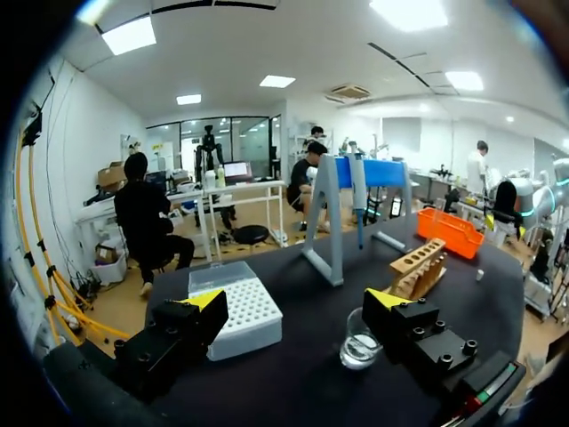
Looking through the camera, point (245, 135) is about 17.7 feet away.
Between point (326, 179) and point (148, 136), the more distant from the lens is point (148, 136).
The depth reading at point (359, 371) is 0.7 feet.
